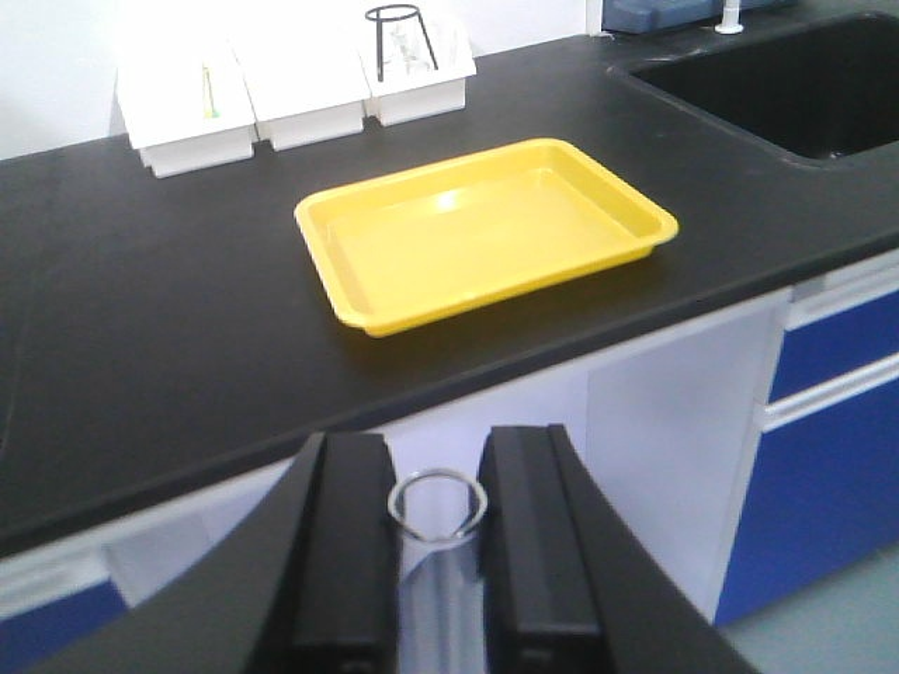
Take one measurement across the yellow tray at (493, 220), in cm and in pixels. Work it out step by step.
Physical size ≈ 33.1 cm
Endpoints: (320, 273), (623, 181)
Apparent size = √((623 − 320)² + (273 − 181)²) = 317 px
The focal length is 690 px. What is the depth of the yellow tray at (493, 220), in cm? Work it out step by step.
Depth = focal length × physical size ÷ apparent size = 690 × 33.1 ÷ 317 = 72.0 cm
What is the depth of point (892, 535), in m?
1.14
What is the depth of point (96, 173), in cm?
96.5
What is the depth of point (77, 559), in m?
0.55
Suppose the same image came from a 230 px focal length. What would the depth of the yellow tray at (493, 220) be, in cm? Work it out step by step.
Depth = focal length × physical size ÷ apparent size = 230 × 33.1 ÷ 317 = 24.0 cm
